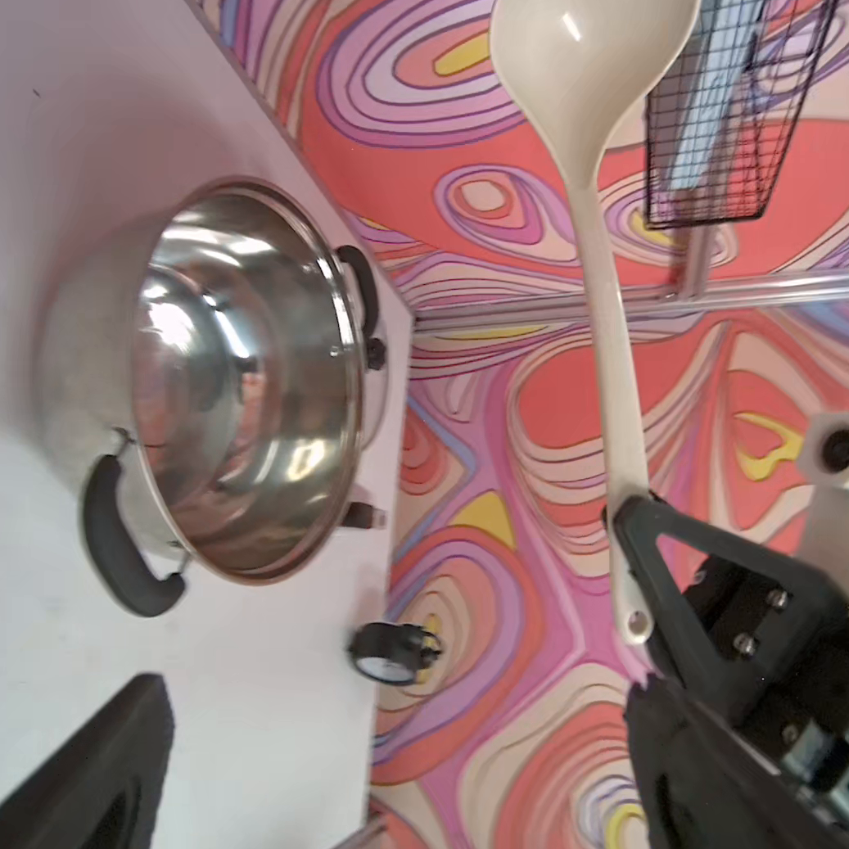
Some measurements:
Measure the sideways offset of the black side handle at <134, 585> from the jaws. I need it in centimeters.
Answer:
Around 13.0cm to the left.
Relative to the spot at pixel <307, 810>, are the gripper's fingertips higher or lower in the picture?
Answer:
In the picture, the gripper's fingertips appear higher than the spot at pixel <307, 810>.
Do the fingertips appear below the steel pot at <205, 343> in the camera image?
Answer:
Yes.
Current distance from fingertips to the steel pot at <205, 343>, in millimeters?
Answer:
It measures 431mm.
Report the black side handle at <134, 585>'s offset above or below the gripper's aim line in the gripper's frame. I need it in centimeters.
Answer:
It's 10.9cm down in the gripper's frame.
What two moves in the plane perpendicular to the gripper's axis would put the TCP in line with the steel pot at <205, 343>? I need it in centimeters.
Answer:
Shift 17.1cm to the left and 8.9cm down.
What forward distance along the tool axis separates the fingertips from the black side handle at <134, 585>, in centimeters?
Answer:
About 13.7cm, forward only.
